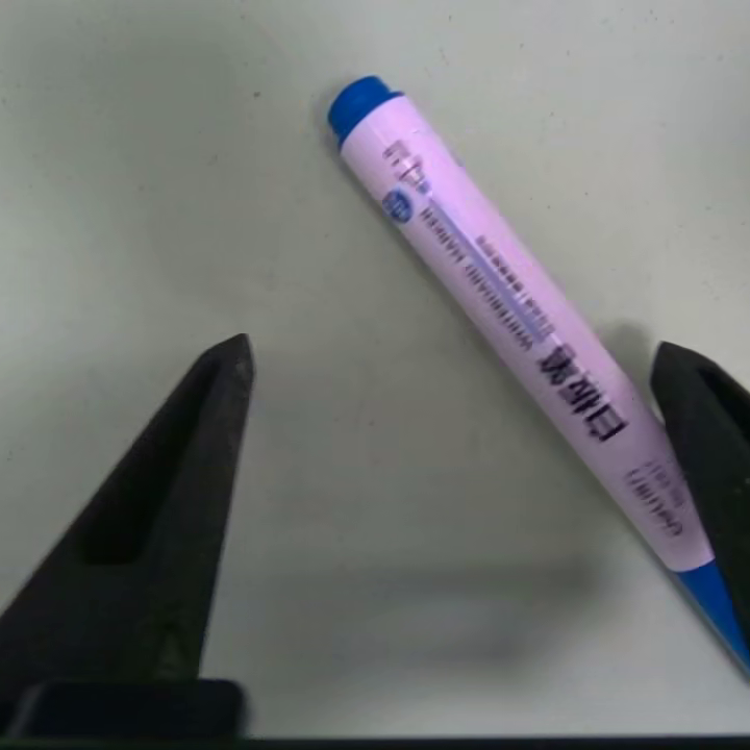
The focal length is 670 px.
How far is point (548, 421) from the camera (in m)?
0.136
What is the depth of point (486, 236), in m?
0.123
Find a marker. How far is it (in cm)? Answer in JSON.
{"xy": [405, 168], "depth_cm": 12.3}
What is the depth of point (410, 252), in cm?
13.6
